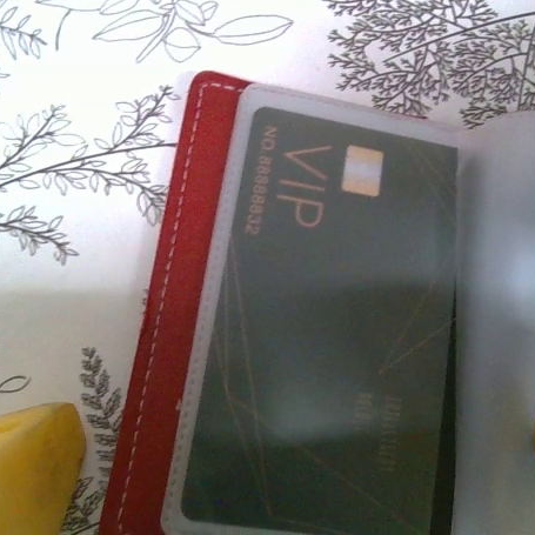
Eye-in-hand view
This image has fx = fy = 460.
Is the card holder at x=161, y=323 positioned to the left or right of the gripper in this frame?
The answer is left.
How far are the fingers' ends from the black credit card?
About 2 cm from the black credit card.
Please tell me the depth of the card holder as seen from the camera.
Its depth is about 10 cm.
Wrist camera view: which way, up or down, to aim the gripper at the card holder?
Go up.
